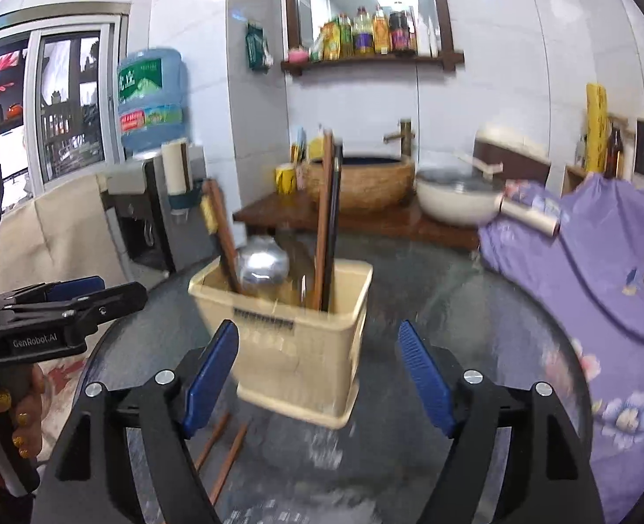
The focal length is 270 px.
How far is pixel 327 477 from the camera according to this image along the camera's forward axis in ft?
0.63

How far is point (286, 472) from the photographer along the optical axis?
0.20 metres

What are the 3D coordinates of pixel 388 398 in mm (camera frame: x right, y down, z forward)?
(75, 154, 270)

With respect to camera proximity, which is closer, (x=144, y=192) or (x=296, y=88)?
(x=144, y=192)

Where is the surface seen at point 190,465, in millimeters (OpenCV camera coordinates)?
(-30, 47, 43)

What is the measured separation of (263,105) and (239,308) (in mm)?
1012

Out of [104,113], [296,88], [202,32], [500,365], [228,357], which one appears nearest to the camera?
[228,357]

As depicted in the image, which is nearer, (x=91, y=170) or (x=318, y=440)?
(x=318, y=440)

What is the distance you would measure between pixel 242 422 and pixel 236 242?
860mm

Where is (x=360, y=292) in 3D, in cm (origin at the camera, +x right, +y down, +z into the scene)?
(3.2, 2.5, 22.2)

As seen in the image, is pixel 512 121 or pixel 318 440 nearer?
pixel 318 440

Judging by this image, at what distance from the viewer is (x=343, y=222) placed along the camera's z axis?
74.8 cm

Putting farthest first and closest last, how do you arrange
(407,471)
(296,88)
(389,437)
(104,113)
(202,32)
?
(296,88) → (104,113) → (202,32) → (389,437) → (407,471)

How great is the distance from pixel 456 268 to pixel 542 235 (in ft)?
0.95

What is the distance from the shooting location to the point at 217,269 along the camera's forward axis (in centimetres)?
23.8

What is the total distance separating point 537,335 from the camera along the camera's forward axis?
30.7cm

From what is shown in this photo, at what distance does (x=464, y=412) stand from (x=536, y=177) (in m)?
0.95

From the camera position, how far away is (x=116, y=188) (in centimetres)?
76.0

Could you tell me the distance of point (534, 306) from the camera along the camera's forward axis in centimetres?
36.5

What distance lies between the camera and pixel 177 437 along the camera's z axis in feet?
0.16

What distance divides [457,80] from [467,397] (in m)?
1.15

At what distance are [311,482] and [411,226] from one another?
2.114 ft

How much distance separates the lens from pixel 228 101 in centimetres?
76.3
